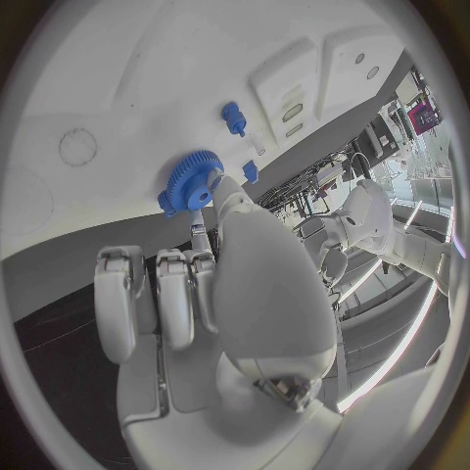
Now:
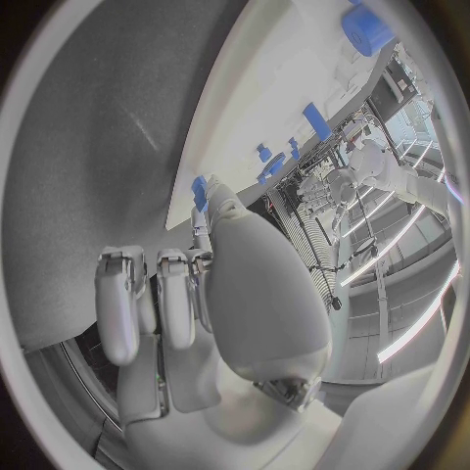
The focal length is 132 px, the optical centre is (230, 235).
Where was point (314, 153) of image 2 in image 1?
[282, 192]
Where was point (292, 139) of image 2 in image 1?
[231, 106]
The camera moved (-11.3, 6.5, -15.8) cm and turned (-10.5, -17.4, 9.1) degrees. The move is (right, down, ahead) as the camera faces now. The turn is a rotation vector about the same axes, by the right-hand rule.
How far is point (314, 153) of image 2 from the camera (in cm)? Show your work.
Same point in image 1: (282, 192)
Lens distortion: too large to triangulate
Estimated depth ≈ 60.9 cm
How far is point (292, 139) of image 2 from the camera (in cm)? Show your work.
Same point in image 1: (231, 106)
Lens distortion: too large to triangulate
Estimated depth ≈ 21.8 cm
